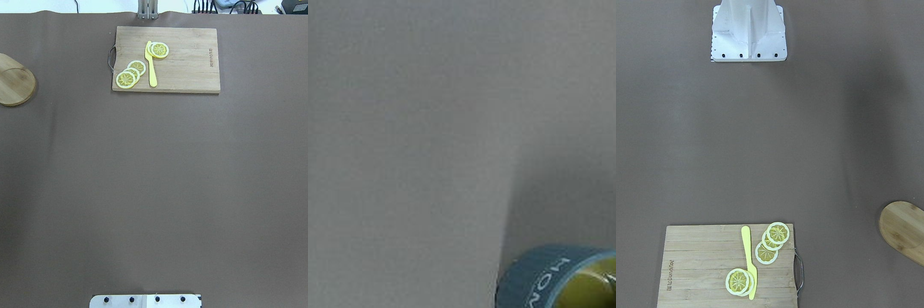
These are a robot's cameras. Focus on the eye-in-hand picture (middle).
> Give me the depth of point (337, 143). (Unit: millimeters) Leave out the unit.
404
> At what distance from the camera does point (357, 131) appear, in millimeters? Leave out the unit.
407
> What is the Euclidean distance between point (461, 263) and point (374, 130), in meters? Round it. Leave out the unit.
0.10
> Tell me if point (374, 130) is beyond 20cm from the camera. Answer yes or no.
Yes.
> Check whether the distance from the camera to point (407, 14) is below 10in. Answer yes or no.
No.
